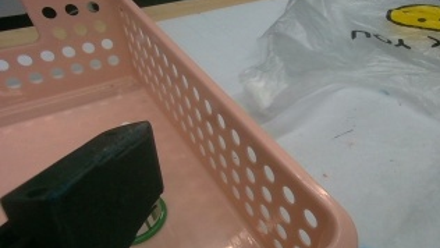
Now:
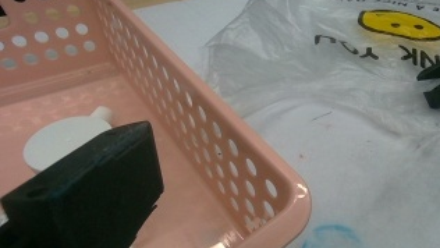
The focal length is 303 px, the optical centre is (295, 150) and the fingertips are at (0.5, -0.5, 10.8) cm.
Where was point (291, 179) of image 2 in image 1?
[333, 211]
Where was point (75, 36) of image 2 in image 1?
[101, 51]
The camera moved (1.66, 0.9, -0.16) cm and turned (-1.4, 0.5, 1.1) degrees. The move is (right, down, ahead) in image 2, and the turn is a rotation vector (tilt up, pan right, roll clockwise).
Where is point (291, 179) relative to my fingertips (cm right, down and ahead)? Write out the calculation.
In image 1: (333, 211)
Lens distortion: small
Corrected for the turn = (333, 211) rotated by (1.4, -0.5, -1.1) degrees = (331, 203)
Disparity in x = 331 − 291 = 40 px
Pixels from centre = 331 − 295 = 36 px
Depth = (focal length × move right − pixels from centre × move ahead) ÷ disparity = (303 × 1.66 − 36 × (-0.16)) ÷ 40 = (502.98 − (-5.76)) ÷ 40 = 508.74 ÷ 40 = 12.7 cm
Right of the camera = (x − centre x) × depth ÷ focal length = (291 − 295) × 12.7 ÷ 303 = -0.2 cm
Down from the camera = (y − centre y) × depth ÷ focal length = (179 − 150) × 12.7 ÷ 303 = 1.2 cm
Offset = (right, down, depth) − fingertips = (-0.2, 1.2, 12.7) − (0.5, -0.5, 10.8) = (-0.7, 1.7, 1.9) cm
Would the fingertips close on that exact spot? no
